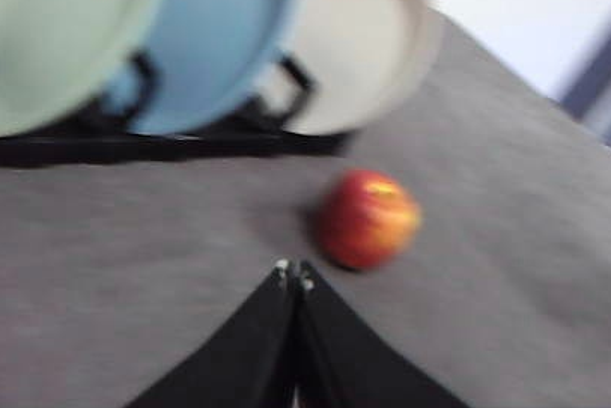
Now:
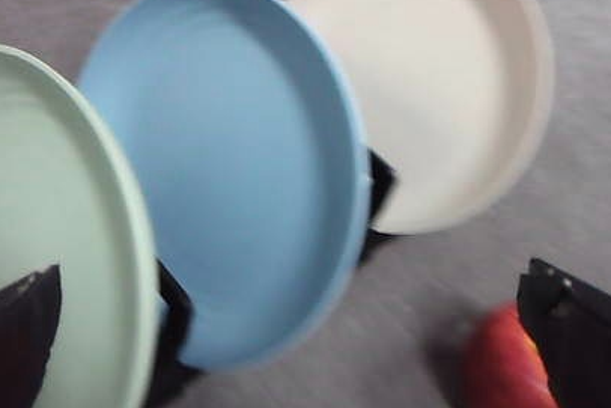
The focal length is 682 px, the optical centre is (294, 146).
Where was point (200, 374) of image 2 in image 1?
[138, 153]
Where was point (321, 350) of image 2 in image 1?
[226, 180]
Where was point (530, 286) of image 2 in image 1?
on the gripper
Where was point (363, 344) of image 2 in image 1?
[257, 189]
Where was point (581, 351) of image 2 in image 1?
on the gripper
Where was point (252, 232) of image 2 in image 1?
[206, 50]
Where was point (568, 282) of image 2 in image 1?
on the gripper
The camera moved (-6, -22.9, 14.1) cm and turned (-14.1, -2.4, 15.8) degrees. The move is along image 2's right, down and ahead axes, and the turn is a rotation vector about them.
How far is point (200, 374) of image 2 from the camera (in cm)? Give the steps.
In image 1: (138, 153)
Lens distortion: small
Corrected for the turn = (138, 153) rotated by (14.1, 2.4, -15.8) degrees = (149, 25)
Disparity in y = 25 - 374 = -349 px
Pixels from centre = 25 - 146 = -121 px
Depth = (focal length × move down - pixels from centre × move ahead) / disparity = (682 × (-22.9) - (-121) × 14.1) / (-349) = (-15617.8 - (-1706.1)) / (-349) = -13911.7 / (-349) = 39.9 cm
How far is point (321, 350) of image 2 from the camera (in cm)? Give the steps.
In image 1: (226, 180)
Lens distortion: small
Corrected for the turn = (226, 180) rotated by (14.1, 2.4, -15.8) degrees = (242, 26)
Disparity in y = 26 - 350 = -324 px
Pixels from centre = 26 - 146 = -120 px
Depth = (focal length × move down - pixels from centre × move ahead) / disparity = (682 × (-22.9) - (-120) × 14.1) / (-324) = (-15617.8 - (-1692)) / (-324) = -13925.8 / (-324) = 43.0 cm
